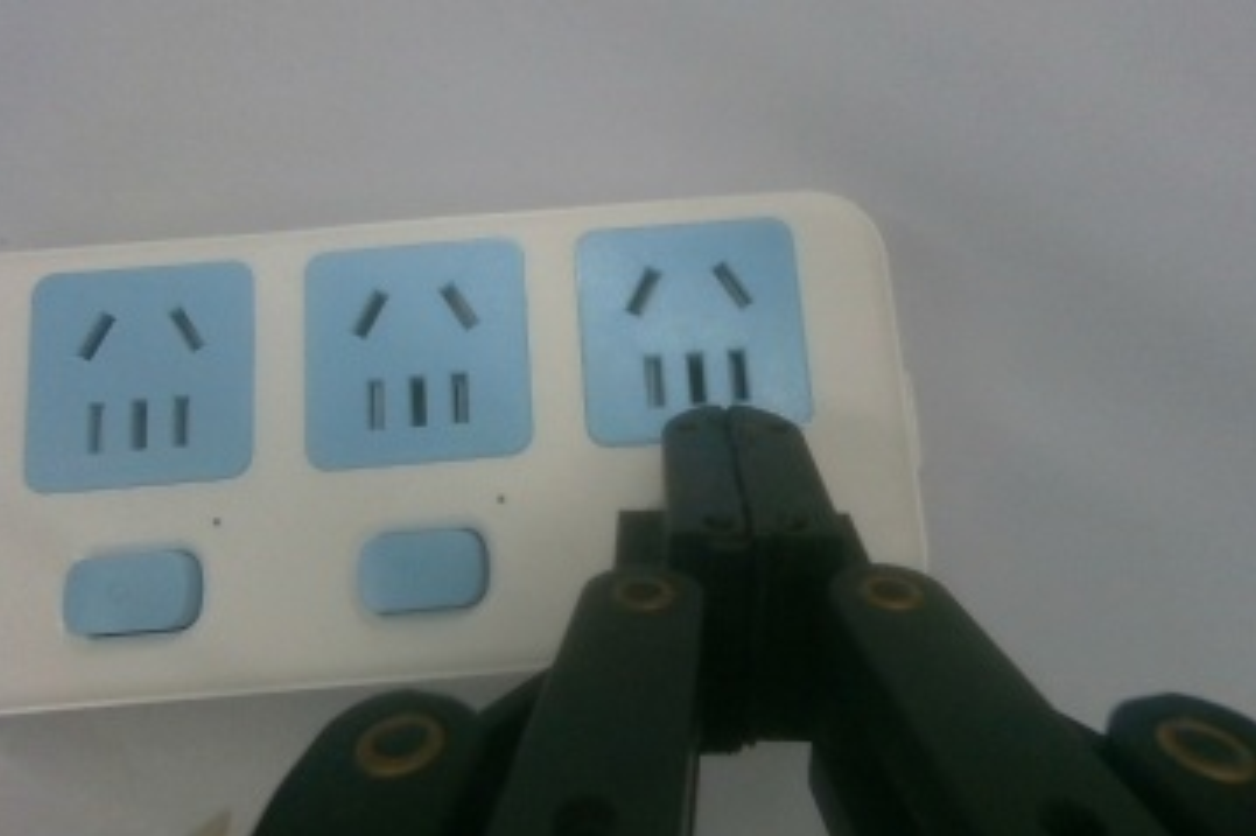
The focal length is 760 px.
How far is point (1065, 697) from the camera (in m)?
0.136
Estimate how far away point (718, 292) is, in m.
0.116
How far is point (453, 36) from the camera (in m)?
0.156
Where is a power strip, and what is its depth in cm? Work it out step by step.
Location: (288, 442)
Endpoints: (388, 227), (425, 676)
Size in pixels = sqrt((425 - 388)^2 + (676 - 227)^2) = 451 px
Actual size ≈ 6.8 cm
Distance from the camera = focal length * actual size / size in pixels = 760 * 6.8 / 451 = 11.5 cm
